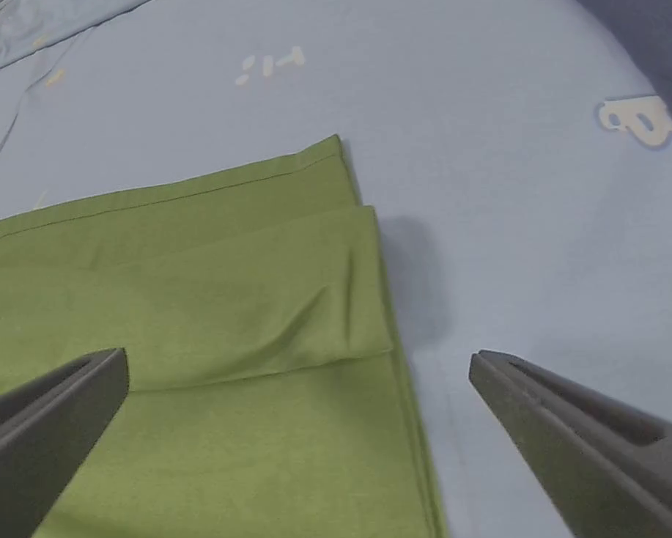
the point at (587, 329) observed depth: 12.8 cm
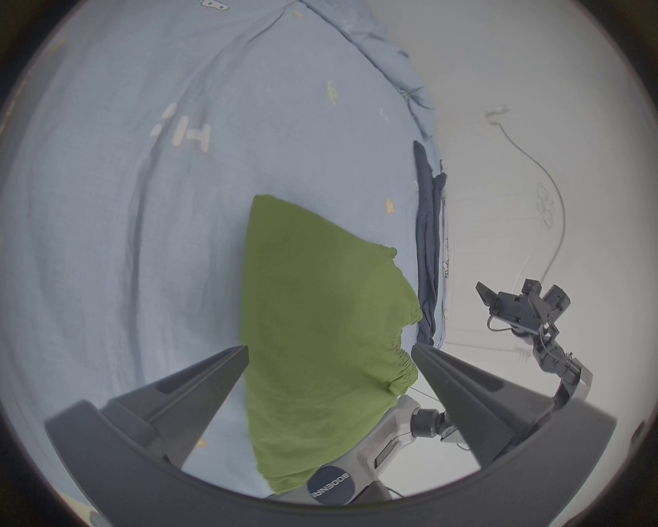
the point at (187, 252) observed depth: 10.6 cm
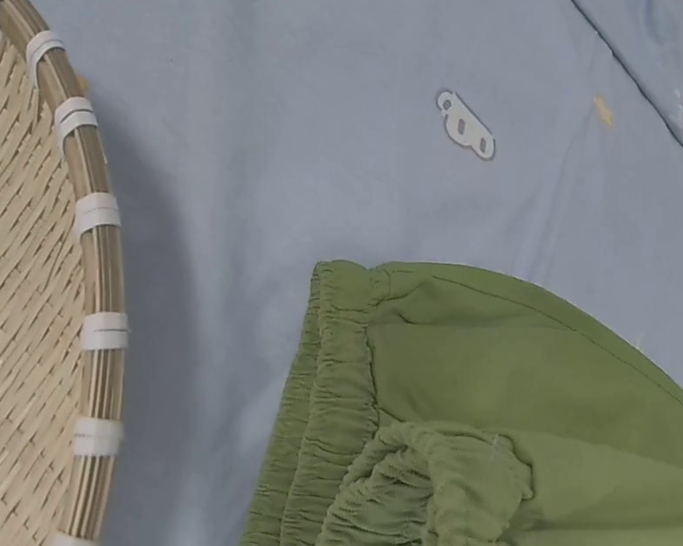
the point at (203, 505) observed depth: 16.8 cm
